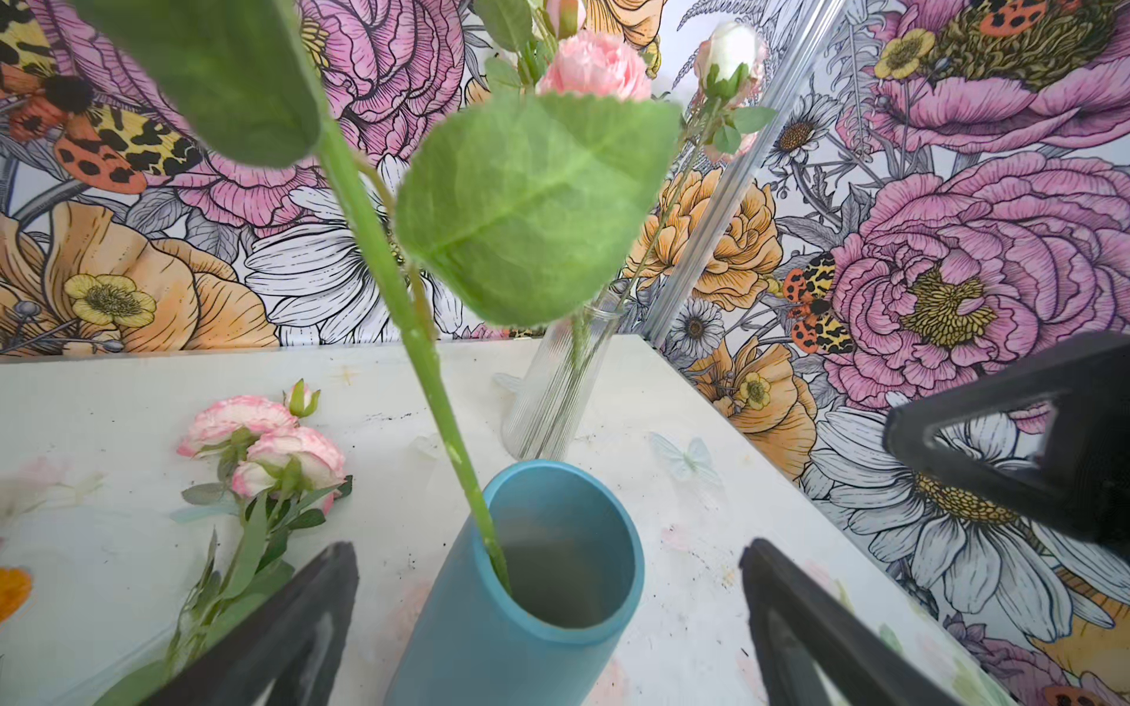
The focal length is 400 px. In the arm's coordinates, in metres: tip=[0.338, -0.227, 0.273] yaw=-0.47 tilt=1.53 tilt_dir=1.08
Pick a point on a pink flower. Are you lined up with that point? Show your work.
Pink flower: at (598, 67)
Going straight down, the gripper lands: below the image
Gap right in the image ≈ -0.007 m
Gap up in the image ≈ 0.217 m
Image right, in the arm's axes = (cos(yaw), sin(yaw)) = (cos(-0.47), sin(-0.47)) = (0.892, -0.453)
Image up, in the arm's axes = (-sin(yaw), cos(yaw)) = (0.453, 0.892)
Move = gap right × image right + gap up × image up = -0.007 × (0.892, -0.453) + 0.217 × (0.453, 0.892) = (0.092, 0.197) m
Goal = tip + move = (0.338, -0.227) + (0.092, 0.197) = (0.430, -0.030) m
Distance to move = √(0.092² + 0.197²) = 0.217 m
Lined up (within 0.02 m)? 0.217 ≥ 0.02, so no
